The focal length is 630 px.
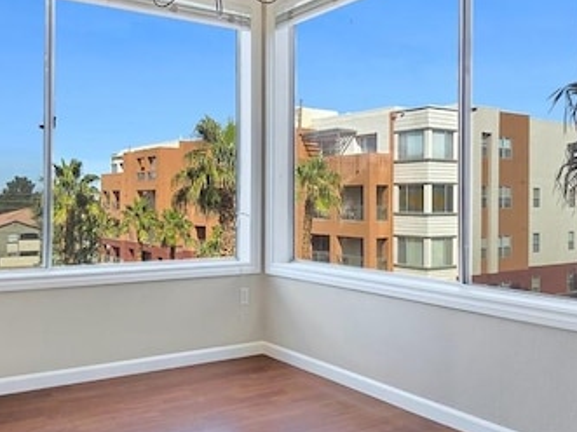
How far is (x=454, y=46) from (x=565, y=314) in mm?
1465

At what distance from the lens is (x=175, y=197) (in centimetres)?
438

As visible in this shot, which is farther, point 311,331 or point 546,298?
point 311,331

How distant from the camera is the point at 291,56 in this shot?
14.6ft

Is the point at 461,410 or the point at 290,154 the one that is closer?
the point at 461,410

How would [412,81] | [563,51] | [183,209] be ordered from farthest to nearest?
[183,209]
[412,81]
[563,51]

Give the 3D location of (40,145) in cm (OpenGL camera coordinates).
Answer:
(-152, 44, -378)

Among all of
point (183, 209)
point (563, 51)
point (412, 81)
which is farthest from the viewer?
point (183, 209)

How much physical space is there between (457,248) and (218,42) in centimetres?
227

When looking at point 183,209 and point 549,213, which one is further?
point 183,209

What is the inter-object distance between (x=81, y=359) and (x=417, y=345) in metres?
2.00

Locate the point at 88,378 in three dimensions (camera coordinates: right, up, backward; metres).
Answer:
(-1.23, -0.99, -3.89)

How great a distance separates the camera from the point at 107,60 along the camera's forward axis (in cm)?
404

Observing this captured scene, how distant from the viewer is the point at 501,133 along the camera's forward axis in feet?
10.3

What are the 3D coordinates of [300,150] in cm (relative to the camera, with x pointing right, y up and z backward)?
(8, 47, -447)

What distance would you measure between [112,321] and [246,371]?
0.92m

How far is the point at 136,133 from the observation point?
418 centimetres

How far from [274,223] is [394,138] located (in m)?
1.19

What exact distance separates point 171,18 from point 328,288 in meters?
2.10

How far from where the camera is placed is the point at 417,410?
11.3ft

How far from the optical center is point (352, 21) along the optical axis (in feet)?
13.1

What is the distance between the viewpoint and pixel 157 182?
4294 millimetres

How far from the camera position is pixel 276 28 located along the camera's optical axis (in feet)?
14.5
